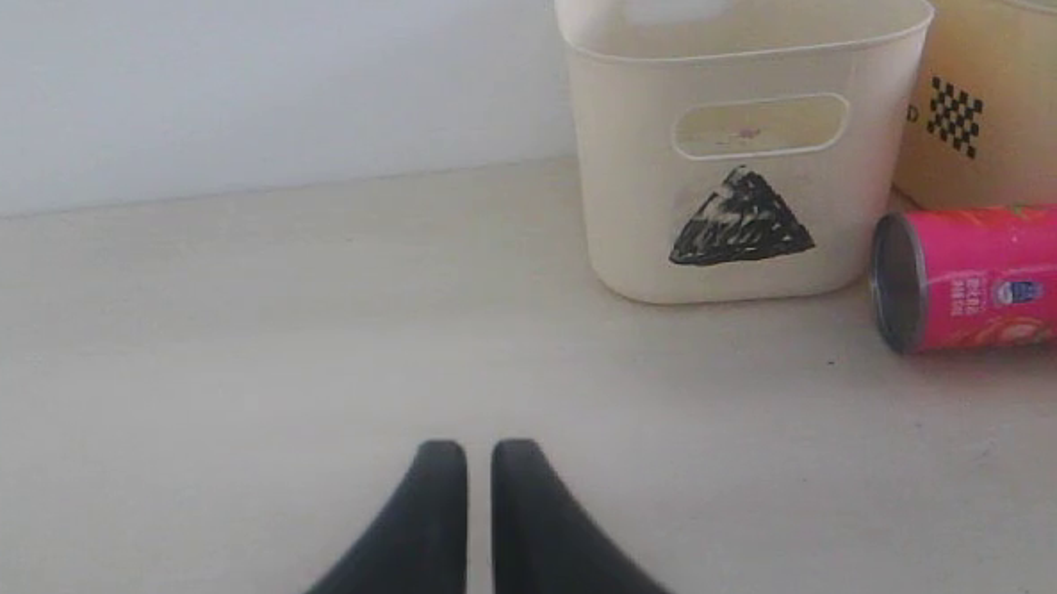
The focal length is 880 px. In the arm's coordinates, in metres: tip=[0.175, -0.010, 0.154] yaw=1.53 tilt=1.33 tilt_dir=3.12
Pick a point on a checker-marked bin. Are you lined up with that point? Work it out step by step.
Checker-marked bin: at (988, 106)
Going straight down, the gripper lands: below the picture
Error right in the picture ≈ 0.240 m
Error up in the picture ≈ 0.332 m
Picture right, in the arm's axes = (cos(yaw), sin(yaw)) = (cos(1.53), sin(1.53)) = (0.041, 0.999)
Picture up, in the arm's axes = (-sin(yaw), cos(yaw)) = (-0.999, 0.041)
Move = error right × picture right + error up × picture up = 0.240 × (0.041, 0.999) + 0.332 × (-0.999, 0.041) = (-0.322, 0.253) m
Goal = tip + move = (0.175, -0.010) + (-0.322, 0.253) = (-0.147, 0.243) m
Length of the move = √((-0.322)² + 0.253²) = 0.410 m
Lined up (within 0.02 m)? 0.410 ≥ 0.02, so no
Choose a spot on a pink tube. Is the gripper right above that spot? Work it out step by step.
Pink tube: at (968, 282)
Going straight down, the gripper lands: below the picture
Error right in the picture ≈ 0.189 m
Error up in the picture ≈ 0.224 m
Picture right, in the arm's axes = (cos(yaw), sin(yaw)) = (cos(1.53), sin(1.53)) = (0.041, 0.999)
Picture up, in the arm's axes = (-sin(yaw), cos(yaw)) = (-0.999, 0.041)
Move = error right × picture right + error up × picture up = 0.189 × (0.041, 0.999) + 0.224 × (-0.999, 0.041) = (-0.216, 0.198) m
Goal = tip + move = (0.175, -0.010) + (-0.216, 0.198) = (-0.041, 0.188) m
Length of the move = √((-0.216)² + 0.198²) = 0.293 m
Lined up (within 0.02 m)? 0.293 ≥ 0.02, so no
